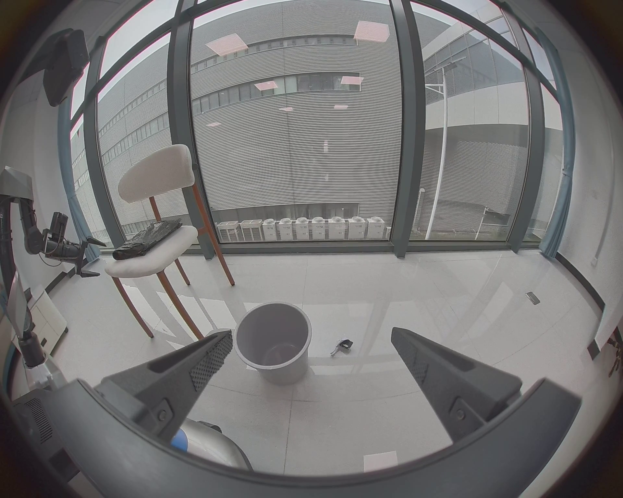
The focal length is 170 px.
The spot at pixel (211, 383) is less than 200 mm from camera, true? True or false? False
